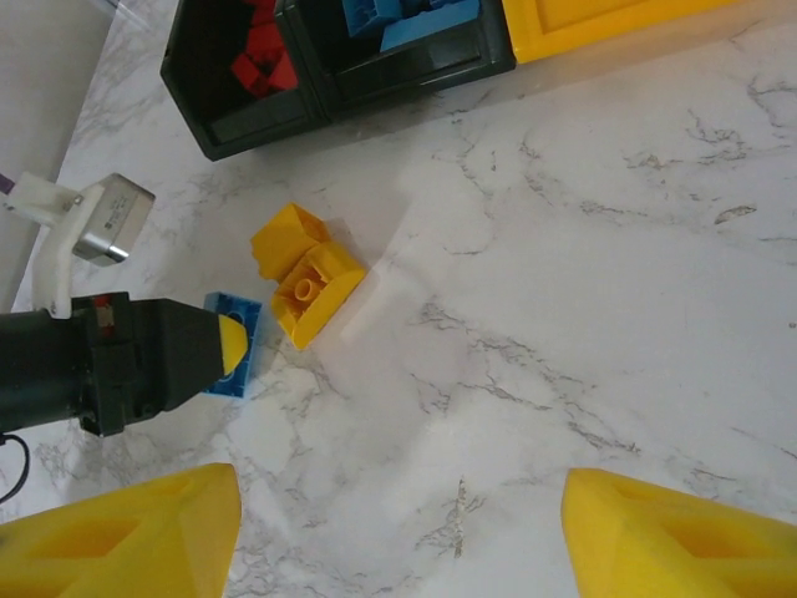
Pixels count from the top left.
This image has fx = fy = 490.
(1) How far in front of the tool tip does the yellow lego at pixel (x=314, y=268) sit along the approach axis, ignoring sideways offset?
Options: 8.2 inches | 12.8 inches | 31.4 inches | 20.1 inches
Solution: 8.2 inches
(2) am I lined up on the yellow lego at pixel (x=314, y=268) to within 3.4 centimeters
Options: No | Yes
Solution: No
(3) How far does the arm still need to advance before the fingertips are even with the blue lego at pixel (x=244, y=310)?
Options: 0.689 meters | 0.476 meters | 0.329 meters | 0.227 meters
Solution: 0.227 meters
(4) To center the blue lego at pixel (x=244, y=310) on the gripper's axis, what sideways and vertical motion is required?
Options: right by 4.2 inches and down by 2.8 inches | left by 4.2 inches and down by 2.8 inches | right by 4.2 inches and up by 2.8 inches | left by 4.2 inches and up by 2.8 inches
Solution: left by 4.2 inches and down by 2.8 inches
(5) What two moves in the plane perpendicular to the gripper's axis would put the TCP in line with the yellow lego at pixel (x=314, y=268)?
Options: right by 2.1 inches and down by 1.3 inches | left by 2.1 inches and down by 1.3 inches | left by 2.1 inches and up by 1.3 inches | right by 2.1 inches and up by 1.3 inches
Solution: left by 2.1 inches and down by 1.3 inches
